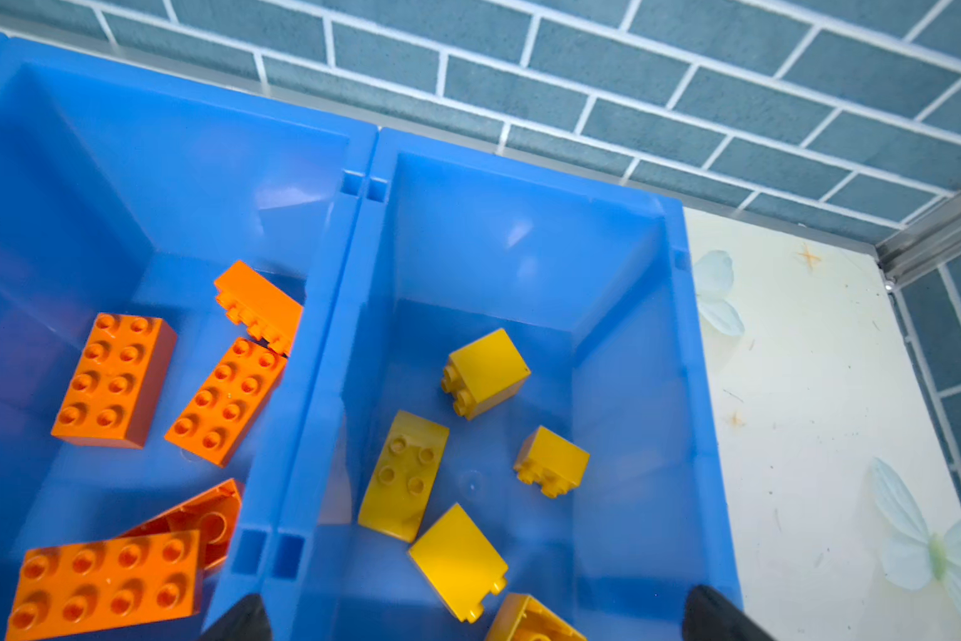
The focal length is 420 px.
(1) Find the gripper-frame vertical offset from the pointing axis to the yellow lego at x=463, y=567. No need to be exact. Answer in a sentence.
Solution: The gripper should go 8cm down.
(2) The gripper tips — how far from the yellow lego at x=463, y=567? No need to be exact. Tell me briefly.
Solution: Around 12cm, I'd say.
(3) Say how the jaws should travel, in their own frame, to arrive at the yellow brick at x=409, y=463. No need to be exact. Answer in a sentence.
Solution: Go 3cm left, 6cm down and 12cm forward.
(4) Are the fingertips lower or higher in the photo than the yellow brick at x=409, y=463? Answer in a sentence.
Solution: The fingertips are lower in the photo.
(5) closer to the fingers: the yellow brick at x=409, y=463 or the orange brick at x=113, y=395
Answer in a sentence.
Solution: The answer is the yellow brick.
